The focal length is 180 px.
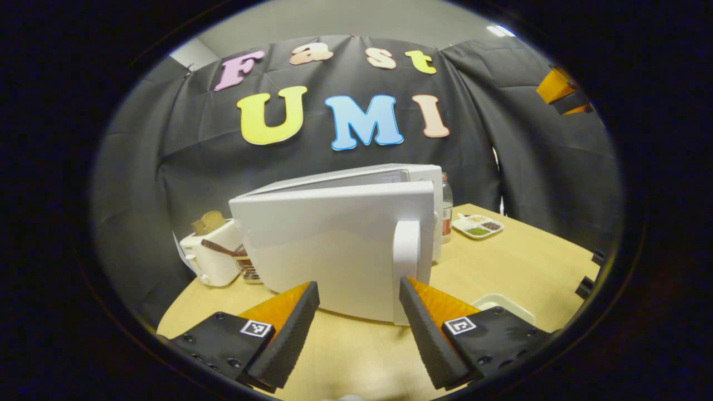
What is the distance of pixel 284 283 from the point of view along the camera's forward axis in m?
0.29

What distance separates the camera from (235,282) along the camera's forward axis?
39.5 centimetres

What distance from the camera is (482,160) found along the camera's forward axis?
0.88 m

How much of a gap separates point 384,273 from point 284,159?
27.54 inches

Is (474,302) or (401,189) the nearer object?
(401,189)

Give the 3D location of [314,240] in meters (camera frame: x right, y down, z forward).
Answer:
(-0.051, 0.053, 0.209)

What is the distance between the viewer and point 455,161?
0.87 m

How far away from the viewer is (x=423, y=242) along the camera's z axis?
0.531 feet

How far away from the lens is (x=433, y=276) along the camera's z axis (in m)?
0.37

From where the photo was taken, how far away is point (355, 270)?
7.96 inches

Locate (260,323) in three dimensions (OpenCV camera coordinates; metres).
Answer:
(-0.054, 0.077, 0.067)

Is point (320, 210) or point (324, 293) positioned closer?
point (320, 210)

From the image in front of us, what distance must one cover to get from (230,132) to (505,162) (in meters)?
1.50

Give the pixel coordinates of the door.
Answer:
(335, 245)

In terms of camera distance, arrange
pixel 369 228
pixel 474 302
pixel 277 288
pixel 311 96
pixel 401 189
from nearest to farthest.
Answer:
pixel 401 189 < pixel 369 228 < pixel 474 302 < pixel 277 288 < pixel 311 96

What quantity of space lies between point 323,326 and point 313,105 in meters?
0.93

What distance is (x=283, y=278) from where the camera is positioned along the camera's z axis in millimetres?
279

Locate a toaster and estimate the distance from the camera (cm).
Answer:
[214, 259], 33.9 cm

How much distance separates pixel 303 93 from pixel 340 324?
1002mm
